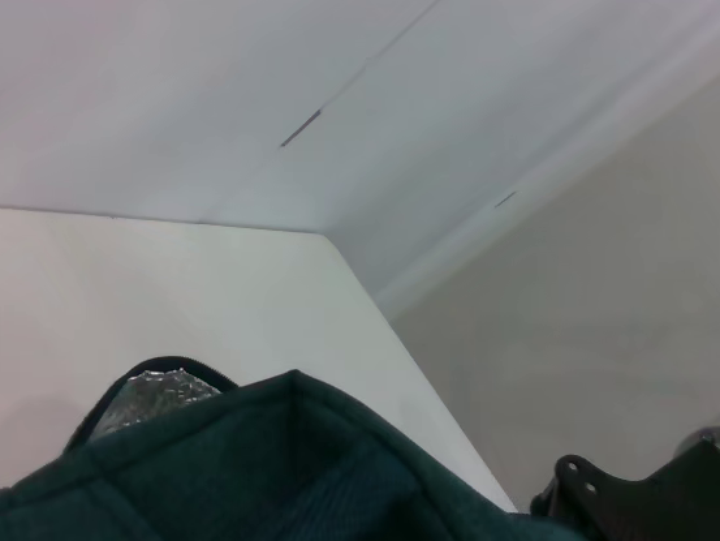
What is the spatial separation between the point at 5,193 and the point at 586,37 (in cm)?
58.9

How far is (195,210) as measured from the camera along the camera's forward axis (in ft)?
2.121

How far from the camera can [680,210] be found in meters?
1.377

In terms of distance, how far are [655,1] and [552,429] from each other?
862 millimetres

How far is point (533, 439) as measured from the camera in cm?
149.1

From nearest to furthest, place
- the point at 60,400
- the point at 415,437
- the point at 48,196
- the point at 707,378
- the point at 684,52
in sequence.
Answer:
the point at 60,400, the point at 48,196, the point at 415,437, the point at 684,52, the point at 707,378

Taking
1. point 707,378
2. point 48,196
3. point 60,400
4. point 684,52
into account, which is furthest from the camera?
point 707,378

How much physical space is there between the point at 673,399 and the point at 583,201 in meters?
0.386

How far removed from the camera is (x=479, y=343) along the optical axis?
1505 millimetres

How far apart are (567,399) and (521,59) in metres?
0.858

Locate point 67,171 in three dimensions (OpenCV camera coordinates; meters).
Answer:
(-0.179, -0.060, 0.489)

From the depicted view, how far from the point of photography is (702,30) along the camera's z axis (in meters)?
1.041

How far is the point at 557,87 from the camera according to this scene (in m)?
0.913

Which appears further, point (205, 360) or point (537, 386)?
point (537, 386)

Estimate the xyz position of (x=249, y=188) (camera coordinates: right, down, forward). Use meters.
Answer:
(-0.093, -0.069, 0.669)

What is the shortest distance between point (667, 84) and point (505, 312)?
0.493 meters

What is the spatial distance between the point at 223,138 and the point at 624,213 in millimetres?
1009

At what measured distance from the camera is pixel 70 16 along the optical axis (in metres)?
0.378

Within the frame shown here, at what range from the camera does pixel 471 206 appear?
117.0 cm

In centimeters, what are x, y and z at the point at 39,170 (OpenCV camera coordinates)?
(-18.9, -5.9, 47.2)

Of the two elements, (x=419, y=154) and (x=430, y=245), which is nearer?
(x=419, y=154)

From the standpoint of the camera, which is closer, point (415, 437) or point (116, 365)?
point (116, 365)

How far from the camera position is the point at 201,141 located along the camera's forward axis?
55.2 centimetres
